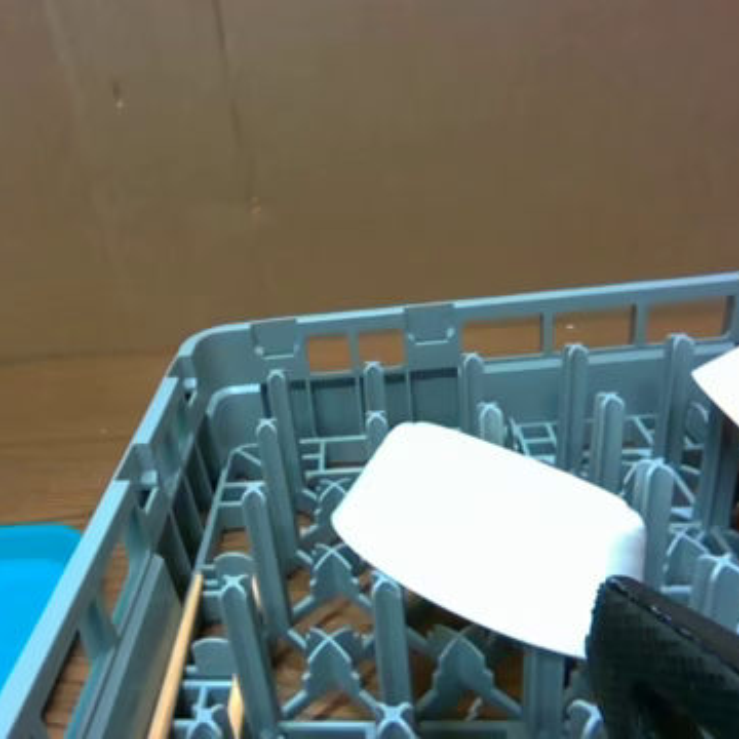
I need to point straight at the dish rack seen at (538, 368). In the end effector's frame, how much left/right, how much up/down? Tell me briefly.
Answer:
The gripper should go 16.0 cm right and 9.7 cm down.
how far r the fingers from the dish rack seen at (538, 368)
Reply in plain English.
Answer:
Straight-line range from the fingertips to the dish rack: 34.8 cm.
